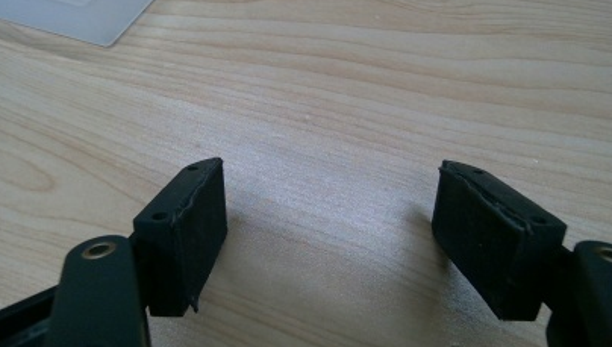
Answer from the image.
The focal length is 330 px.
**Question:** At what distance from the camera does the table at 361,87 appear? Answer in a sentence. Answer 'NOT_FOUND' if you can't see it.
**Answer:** The depth is 134 millimetres.

